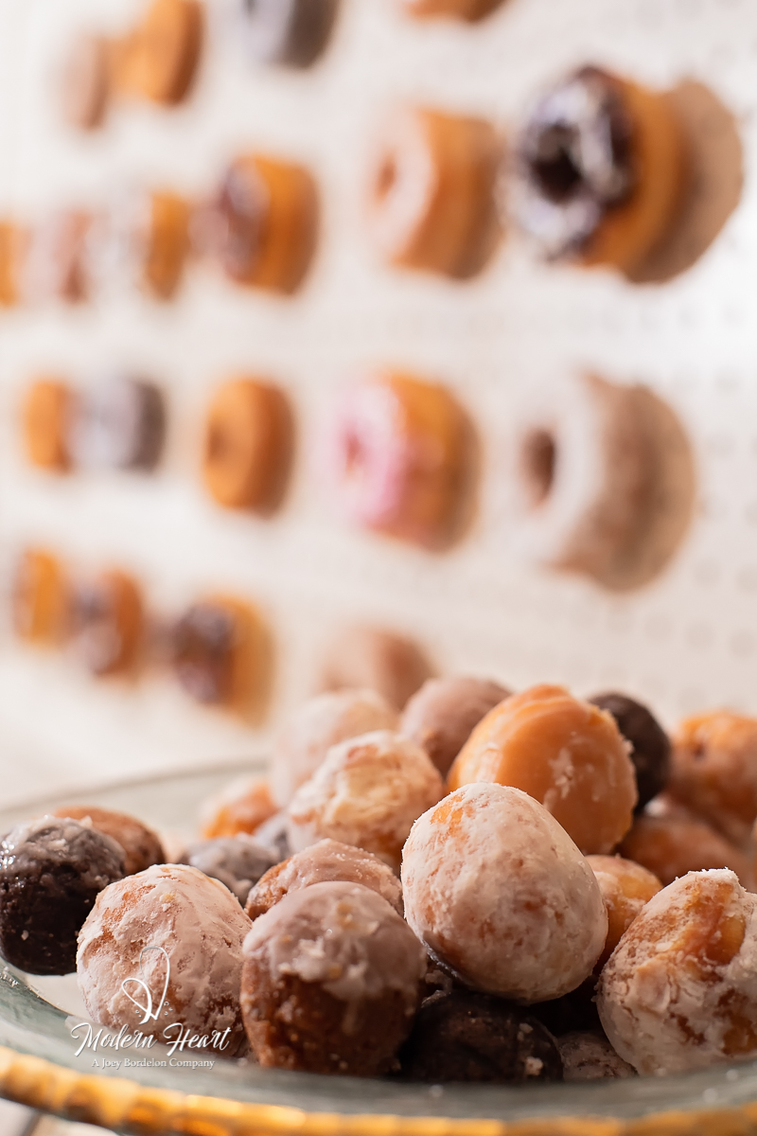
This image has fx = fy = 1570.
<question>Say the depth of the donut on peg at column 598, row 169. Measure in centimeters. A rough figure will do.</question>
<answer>approximately 65 centimeters</answer>
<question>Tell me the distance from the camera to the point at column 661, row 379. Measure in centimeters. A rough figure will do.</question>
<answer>approximately 69 centimeters</answer>
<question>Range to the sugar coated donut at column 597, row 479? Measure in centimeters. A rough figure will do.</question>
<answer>approximately 67 centimeters</answer>
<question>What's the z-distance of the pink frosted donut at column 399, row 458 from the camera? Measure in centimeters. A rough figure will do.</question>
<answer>approximately 77 centimeters</answer>
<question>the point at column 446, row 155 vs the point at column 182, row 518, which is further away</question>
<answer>the point at column 182, row 518</answer>
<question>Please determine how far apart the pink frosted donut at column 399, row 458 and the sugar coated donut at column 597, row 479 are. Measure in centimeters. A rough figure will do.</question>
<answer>approximately 13 centimeters</answer>
